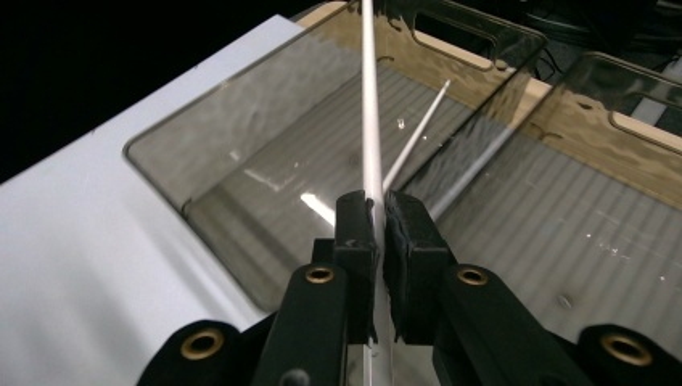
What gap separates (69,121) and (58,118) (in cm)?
1.4

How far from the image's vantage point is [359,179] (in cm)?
28.2

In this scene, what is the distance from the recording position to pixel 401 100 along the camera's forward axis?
0.326m

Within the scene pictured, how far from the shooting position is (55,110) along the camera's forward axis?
1.724 feet

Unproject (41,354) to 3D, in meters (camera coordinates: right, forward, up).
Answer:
(-0.201, 0.233, -0.108)

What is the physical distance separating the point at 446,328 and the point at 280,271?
19.1 centimetres

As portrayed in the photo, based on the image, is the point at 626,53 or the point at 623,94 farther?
the point at 626,53

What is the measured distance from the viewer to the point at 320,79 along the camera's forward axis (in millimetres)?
319

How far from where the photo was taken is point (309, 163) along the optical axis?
0.971 feet

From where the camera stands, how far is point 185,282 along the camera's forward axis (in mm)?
250

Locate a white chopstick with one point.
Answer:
(367, 105)

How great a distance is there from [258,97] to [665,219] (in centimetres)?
30.6

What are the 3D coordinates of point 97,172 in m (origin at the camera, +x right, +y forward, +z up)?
(-0.223, 0.318, 0.018)

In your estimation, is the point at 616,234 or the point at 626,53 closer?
the point at 616,234

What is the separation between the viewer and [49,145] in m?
0.518

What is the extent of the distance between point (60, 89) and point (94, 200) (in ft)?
1.139

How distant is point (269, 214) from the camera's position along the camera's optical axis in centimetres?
27.3

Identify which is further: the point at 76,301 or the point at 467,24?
the point at 467,24
